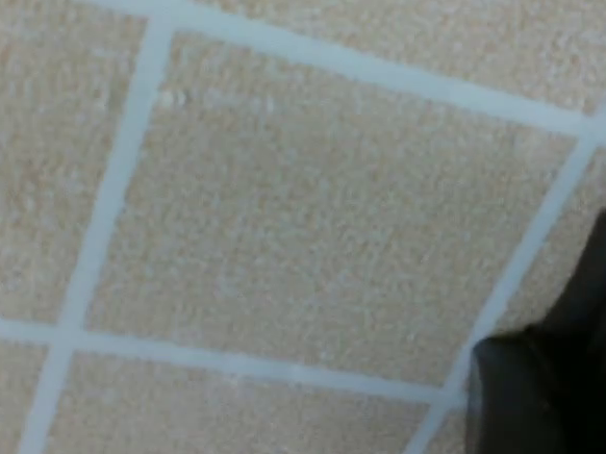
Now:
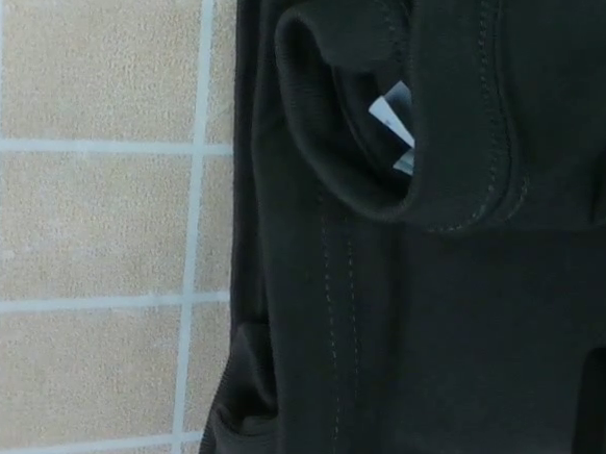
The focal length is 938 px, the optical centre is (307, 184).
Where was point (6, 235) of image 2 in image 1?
out of view
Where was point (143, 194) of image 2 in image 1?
[319, 452]
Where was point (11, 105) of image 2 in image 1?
[123, 279]
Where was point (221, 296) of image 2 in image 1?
out of view
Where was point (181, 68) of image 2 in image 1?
[478, 268]
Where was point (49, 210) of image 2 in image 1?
out of view
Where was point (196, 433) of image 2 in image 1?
out of view
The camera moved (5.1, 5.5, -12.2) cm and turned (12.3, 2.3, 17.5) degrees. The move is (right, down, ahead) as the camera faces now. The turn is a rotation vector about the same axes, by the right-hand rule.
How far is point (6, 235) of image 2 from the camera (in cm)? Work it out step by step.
Match in image 1: out of view, so can't triangulate
Depth ≈ 22.3 cm
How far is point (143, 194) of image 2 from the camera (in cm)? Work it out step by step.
Match in image 1: (319, 452)
Lens distortion: small
Corrected for the turn = (319, 452) rotated by (-12.3, -2.3, -17.5) degrees = (401, 672)
Shift in y = 672 - 194 = 478 px
Pixels from centre = 672 - 184 = 488 px
Depth = (focal length · move down - pixels from centre · move ahead) / shift = (938 · 5.5 - 488 · (-12.2)) / 478 = (5159 - (-5953.6)) / 478 = 11112.6 / 478 = 23.2 cm
